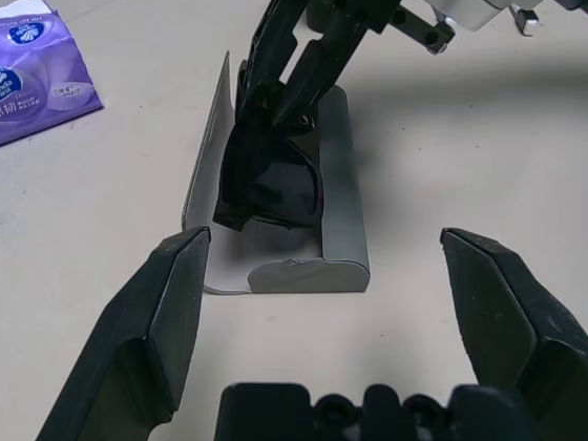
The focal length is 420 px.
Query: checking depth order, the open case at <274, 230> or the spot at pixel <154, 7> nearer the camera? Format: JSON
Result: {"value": "open case at <274, 230>"}
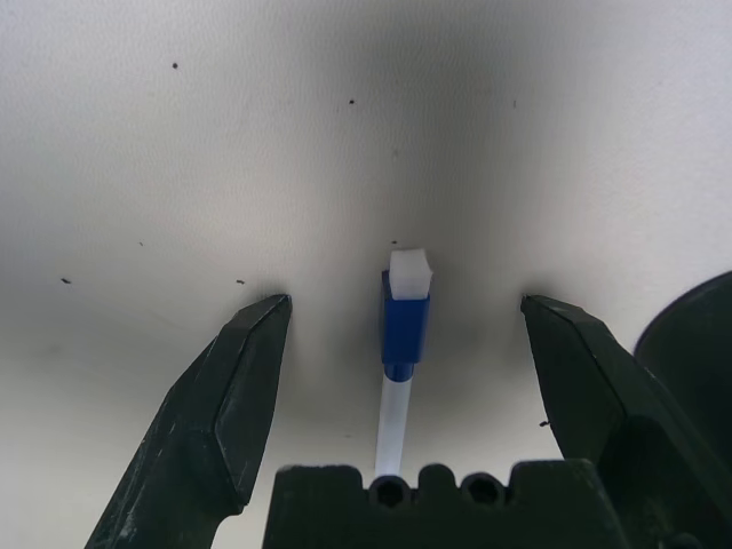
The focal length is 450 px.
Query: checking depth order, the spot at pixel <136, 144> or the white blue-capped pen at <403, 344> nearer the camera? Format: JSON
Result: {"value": "spot at pixel <136, 144>"}
